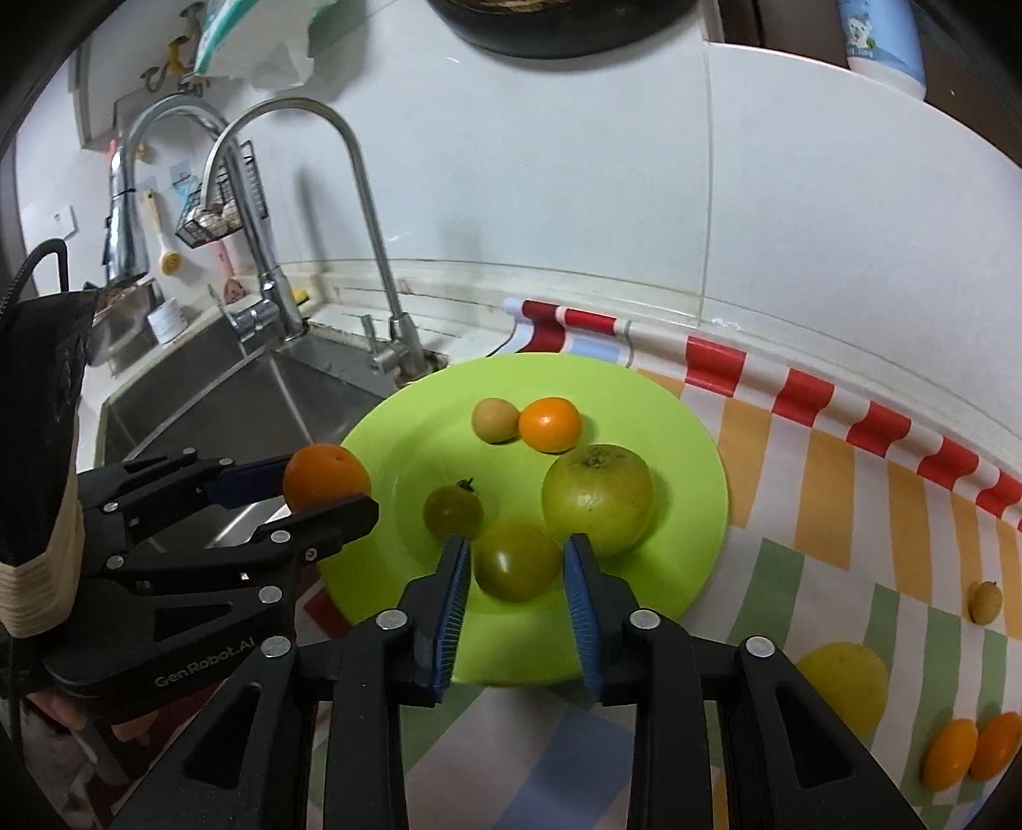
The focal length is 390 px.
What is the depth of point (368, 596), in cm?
16.1
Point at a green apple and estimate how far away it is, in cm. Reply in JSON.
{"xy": [598, 498], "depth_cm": 15.3}
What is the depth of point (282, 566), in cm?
10.3
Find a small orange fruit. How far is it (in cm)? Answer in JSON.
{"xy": [550, 425], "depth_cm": 21.5}
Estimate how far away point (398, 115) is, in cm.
27.1
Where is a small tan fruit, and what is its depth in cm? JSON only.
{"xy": [495, 420], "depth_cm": 22.9}
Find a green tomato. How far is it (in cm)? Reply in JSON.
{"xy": [518, 562], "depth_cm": 10.8}
